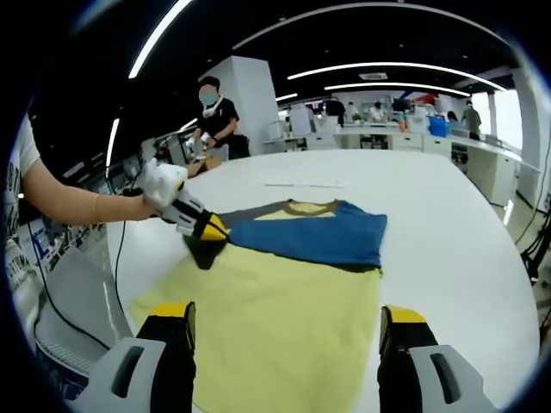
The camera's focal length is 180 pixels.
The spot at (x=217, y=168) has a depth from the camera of 1294 millimeters.
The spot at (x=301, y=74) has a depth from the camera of 4298 millimeters.
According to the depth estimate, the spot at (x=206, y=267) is 285 millimeters from the camera.
